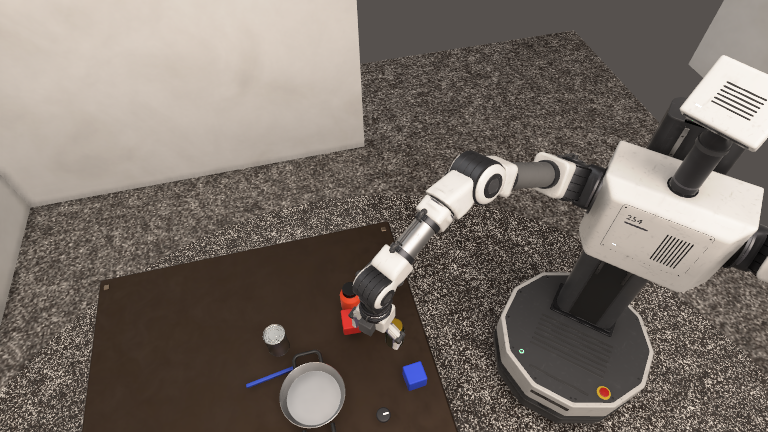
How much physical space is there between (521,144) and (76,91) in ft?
7.568

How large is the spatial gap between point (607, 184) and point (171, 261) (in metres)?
2.018

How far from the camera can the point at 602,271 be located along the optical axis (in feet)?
5.371

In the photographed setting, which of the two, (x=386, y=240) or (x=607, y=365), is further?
(x=607, y=365)

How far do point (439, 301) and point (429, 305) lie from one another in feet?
0.169

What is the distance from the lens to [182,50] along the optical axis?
215.8 centimetres

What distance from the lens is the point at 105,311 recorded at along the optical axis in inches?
55.04

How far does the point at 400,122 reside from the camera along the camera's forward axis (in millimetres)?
3012

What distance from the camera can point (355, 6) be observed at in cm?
220.4

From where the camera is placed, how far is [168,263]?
7.807ft

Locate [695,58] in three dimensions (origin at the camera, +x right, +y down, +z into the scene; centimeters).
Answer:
(211.2, -106.8, 329.6)

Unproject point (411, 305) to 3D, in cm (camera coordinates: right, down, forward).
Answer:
(7.9, 25.8, 140.2)

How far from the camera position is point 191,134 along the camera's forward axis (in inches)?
98.83

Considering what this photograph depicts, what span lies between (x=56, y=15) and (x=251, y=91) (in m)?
0.821

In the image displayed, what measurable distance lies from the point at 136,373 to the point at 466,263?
1.522 metres

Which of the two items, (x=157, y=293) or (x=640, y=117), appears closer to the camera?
(x=157, y=293)

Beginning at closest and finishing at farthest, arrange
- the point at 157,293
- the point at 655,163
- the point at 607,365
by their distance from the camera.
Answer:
the point at 655,163
the point at 157,293
the point at 607,365

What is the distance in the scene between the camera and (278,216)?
2.557 meters

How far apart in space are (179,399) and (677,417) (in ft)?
6.015

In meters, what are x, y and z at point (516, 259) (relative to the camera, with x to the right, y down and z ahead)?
(0.648, 0.213, 2.377)

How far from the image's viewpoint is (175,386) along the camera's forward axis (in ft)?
4.140

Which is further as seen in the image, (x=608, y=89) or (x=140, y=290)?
(x=608, y=89)

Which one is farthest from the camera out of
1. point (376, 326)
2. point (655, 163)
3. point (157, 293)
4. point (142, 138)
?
point (142, 138)
